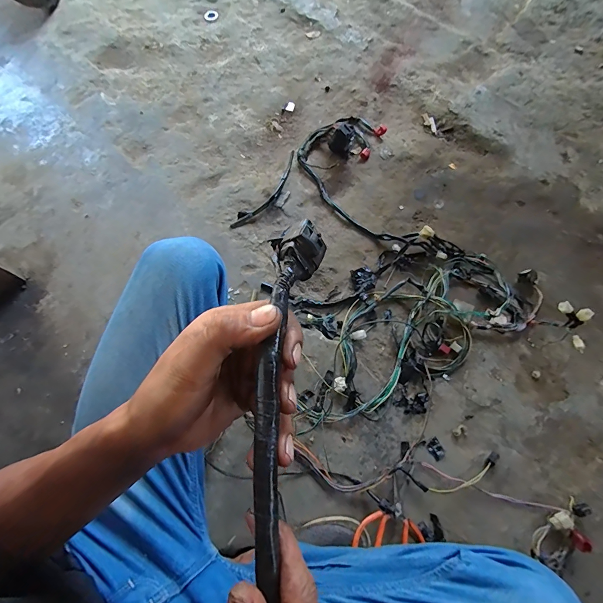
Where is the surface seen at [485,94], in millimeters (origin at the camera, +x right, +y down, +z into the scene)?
(521, -585, 967)

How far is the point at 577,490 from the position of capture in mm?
645

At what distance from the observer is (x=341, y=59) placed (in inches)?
40.80

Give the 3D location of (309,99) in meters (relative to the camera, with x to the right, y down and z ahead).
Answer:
(0.022, -0.593, 1.006)

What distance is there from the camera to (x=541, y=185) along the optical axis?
87.6 centimetres

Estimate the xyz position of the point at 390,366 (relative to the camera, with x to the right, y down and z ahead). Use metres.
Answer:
(0.191, 0.138, 0.731)

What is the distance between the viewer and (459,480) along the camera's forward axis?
63.6 cm

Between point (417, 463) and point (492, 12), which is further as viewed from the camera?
point (492, 12)

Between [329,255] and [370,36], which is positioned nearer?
[329,255]

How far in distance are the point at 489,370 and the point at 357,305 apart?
1.004 ft

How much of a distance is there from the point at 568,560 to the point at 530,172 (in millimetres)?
845

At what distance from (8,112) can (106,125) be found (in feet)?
0.973

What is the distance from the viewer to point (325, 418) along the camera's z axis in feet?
2.255

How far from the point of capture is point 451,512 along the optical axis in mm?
630

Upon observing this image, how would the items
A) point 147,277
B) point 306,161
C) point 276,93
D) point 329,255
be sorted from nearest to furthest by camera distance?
point 147,277 → point 329,255 → point 306,161 → point 276,93

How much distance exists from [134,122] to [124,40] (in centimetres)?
36.1

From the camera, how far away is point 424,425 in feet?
2.244

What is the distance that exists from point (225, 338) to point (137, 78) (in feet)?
3.959

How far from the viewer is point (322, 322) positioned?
783mm

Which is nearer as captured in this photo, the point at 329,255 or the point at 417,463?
the point at 417,463

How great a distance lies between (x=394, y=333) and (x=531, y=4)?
1208 millimetres

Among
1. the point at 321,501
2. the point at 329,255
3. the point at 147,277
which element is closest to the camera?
the point at 147,277

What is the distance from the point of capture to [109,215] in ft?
2.855
